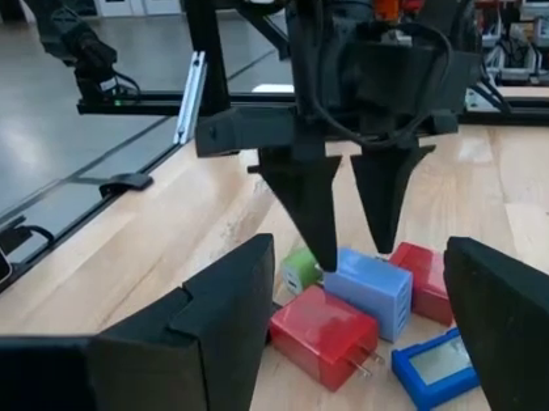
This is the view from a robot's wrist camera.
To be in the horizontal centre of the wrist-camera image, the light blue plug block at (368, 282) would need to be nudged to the left.
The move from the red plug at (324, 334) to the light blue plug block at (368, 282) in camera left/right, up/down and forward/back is 1.2in right, 1.1in up and 0.6in forward.
